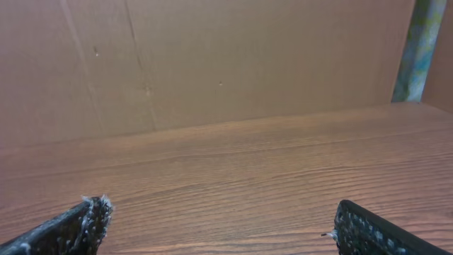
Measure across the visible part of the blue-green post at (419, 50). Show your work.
Actual size: about 7.3 cm
Edges: (404, 47), (433, 54)
Size in the image = sqrt((433 - 404)^2 + (54 - 47)^2) = 30 px
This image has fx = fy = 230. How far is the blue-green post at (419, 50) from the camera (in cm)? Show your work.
Distance from the camera = focal length * actual size / size in the image = 230 * 7.3 / 30 = 56.0 cm
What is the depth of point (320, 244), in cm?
27.8
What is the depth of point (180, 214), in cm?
34.7
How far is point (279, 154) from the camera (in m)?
0.468
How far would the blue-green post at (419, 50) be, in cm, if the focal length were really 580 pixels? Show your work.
Distance from the camera = focal length * actual size / size in the image = 580 * 7.3 / 30 = 141.1 cm
